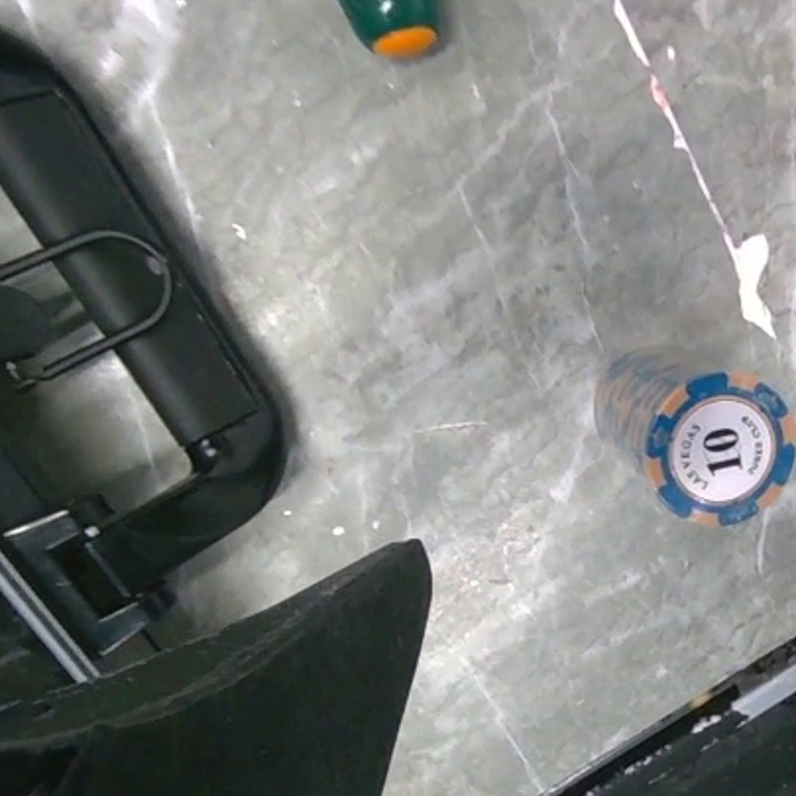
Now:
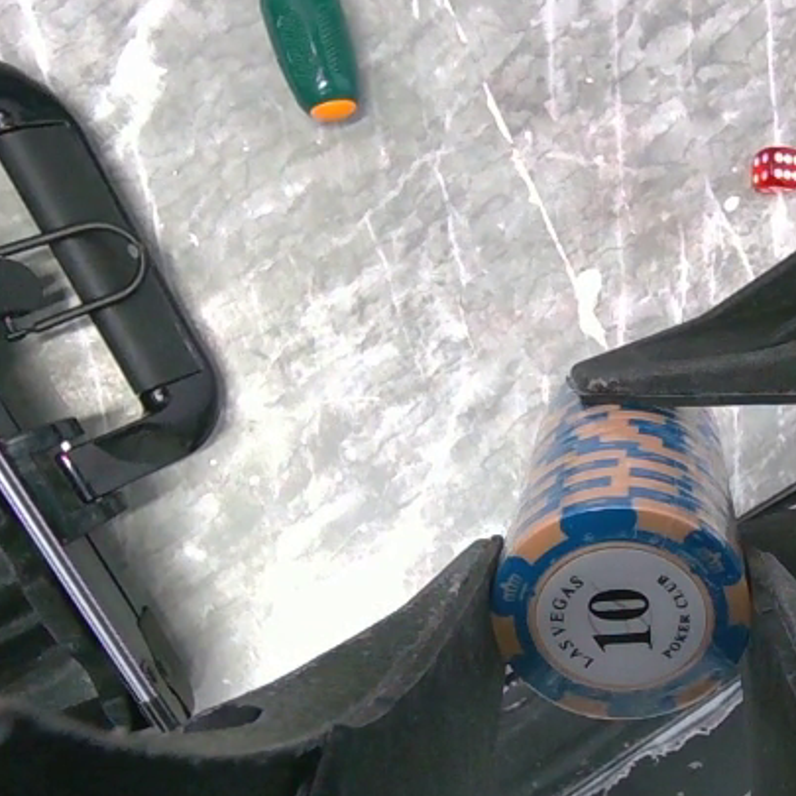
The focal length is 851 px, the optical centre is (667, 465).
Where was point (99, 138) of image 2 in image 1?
[108, 105]
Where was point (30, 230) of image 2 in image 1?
[28, 243]
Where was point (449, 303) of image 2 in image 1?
[570, 294]
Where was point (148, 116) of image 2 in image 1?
[168, 69]
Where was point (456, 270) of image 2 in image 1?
[579, 248]
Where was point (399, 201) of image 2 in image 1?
[501, 160]
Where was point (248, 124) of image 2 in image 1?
[298, 69]
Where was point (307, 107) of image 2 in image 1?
[369, 41]
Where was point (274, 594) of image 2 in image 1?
hidden
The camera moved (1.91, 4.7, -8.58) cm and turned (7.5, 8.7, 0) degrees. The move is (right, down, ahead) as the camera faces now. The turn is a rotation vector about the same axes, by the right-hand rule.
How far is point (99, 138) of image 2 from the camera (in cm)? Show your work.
Same point in image 1: (108, 105)
Lens distortion: too large to triangulate
Depth ≈ 28.9 cm
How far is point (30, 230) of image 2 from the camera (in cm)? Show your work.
Same point in image 1: (28, 243)
Lens distortion: too large to triangulate
Depth ≈ 28.3 cm
